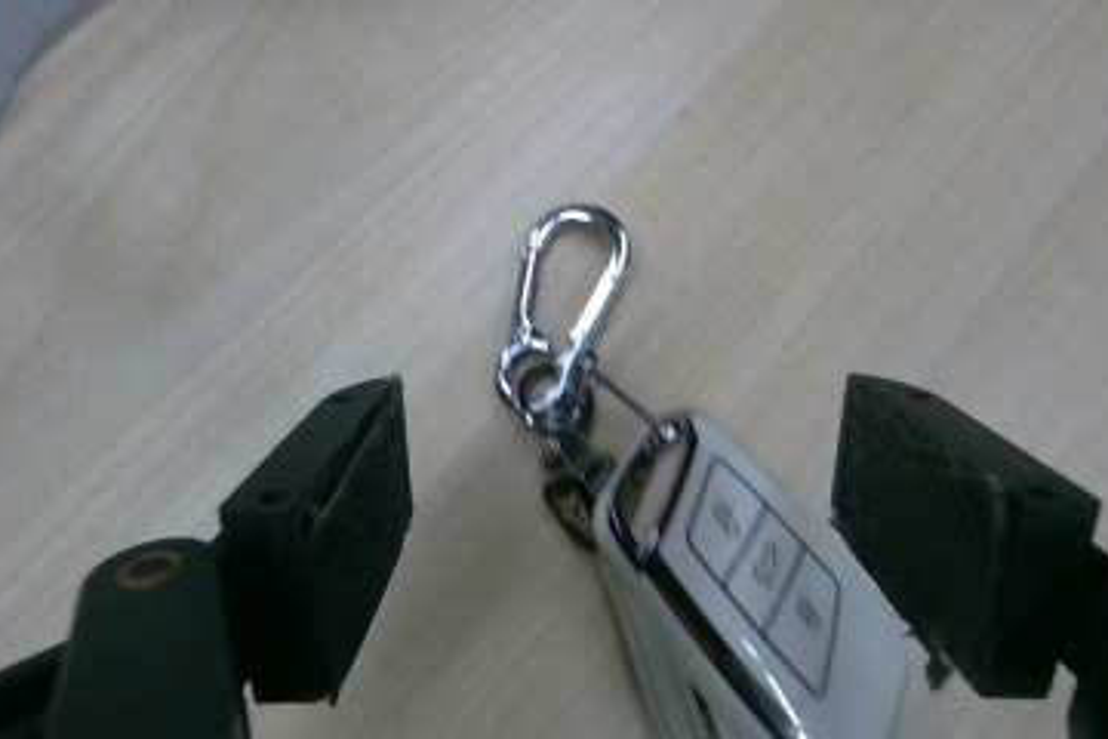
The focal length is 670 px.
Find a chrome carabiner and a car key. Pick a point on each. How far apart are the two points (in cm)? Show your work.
Chrome carabiner: at (537, 377), depth ≈ 14.3 cm
Car key: at (755, 617), depth ≈ 11.2 cm
Gap across the image ≈ 5.6 cm
Depth gap = 14.3 - 11.2 = 3.1 cm
Straight-line distance = √(gap across the image² + depth gap²) = √(5.6² + 3.1²) = 6.4 cm
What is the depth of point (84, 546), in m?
0.13
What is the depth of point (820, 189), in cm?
15.8
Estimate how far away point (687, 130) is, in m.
0.16
